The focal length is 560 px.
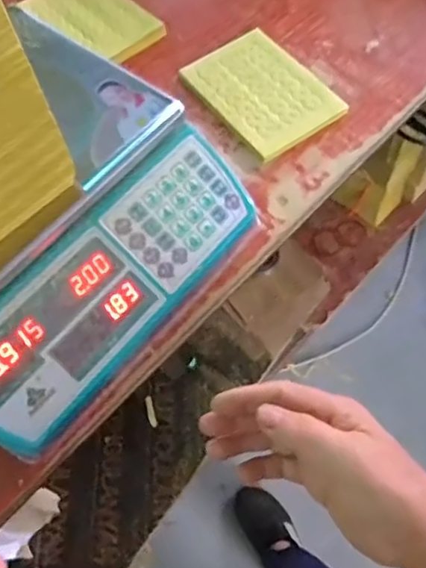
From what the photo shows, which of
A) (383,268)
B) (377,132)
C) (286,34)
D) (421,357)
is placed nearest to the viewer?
(377,132)

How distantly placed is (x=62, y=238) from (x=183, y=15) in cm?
38.6

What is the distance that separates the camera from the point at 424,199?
1.18 meters

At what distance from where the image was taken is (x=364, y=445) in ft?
1.06

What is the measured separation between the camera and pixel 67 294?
1.469 ft

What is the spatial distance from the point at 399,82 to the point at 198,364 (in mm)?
591

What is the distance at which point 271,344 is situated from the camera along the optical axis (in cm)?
101.8

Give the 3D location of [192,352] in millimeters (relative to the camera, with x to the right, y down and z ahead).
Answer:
(-37, 126, 1041)

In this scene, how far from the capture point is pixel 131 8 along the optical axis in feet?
2.18

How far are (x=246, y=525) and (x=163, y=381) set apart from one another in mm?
418

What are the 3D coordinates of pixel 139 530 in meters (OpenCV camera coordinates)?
(-0.118, 0.399, 0.924)

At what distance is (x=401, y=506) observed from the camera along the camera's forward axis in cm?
31.3

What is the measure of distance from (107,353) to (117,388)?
0.04 meters

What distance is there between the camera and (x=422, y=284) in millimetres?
1445

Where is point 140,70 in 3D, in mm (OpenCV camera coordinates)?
(-85, -250, 650)

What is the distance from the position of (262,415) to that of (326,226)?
87.8 cm

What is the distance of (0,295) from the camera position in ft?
1.41

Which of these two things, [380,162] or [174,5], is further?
[380,162]

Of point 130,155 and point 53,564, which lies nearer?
point 130,155

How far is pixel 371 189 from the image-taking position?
108.8 centimetres

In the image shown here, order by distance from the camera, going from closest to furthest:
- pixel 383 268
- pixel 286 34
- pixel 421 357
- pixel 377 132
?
1. pixel 377 132
2. pixel 286 34
3. pixel 421 357
4. pixel 383 268

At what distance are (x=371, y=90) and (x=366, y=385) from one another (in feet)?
2.91

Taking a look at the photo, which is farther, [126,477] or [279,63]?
[126,477]
